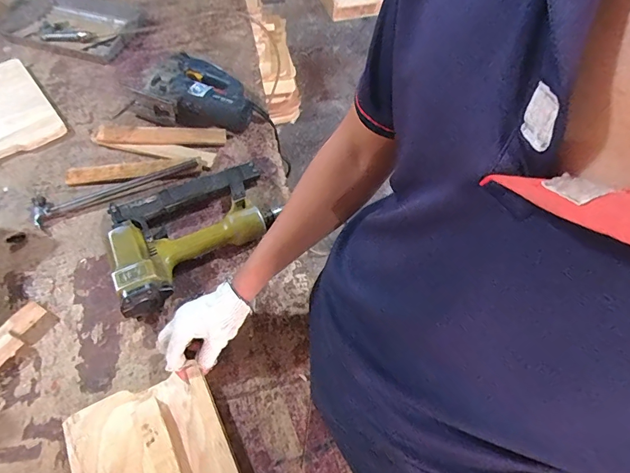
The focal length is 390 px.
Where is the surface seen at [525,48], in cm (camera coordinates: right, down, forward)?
(9.6, -8.6, 18.1)

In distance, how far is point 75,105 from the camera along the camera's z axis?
0.831 m

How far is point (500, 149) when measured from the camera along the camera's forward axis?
7.85 inches

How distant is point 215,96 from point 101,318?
465mm

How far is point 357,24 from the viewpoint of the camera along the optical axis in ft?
6.907

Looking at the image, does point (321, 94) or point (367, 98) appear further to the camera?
point (321, 94)

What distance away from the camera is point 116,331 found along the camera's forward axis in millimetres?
589

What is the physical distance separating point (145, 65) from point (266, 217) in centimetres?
52.4

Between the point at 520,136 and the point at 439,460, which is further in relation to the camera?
the point at 439,460

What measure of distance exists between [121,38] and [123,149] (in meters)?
0.342

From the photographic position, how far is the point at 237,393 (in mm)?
555

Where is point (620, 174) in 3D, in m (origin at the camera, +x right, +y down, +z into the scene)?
(0.123, -0.025, 0.163)

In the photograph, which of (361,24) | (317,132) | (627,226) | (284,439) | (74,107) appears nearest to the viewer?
(627,226)

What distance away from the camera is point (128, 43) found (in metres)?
0.914

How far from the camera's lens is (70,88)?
0.856m

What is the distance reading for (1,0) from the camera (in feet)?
6.073

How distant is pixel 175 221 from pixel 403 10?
1.760 feet

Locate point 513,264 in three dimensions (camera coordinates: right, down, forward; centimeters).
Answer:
(10.6, 1.5, 21.3)

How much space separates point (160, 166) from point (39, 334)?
0.342 meters

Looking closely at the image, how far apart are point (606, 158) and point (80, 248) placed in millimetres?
717

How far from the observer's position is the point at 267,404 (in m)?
0.551

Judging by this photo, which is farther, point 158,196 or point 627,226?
point 158,196

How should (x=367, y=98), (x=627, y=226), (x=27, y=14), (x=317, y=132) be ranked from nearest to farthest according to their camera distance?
(x=627, y=226) → (x=367, y=98) → (x=27, y=14) → (x=317, y=132)
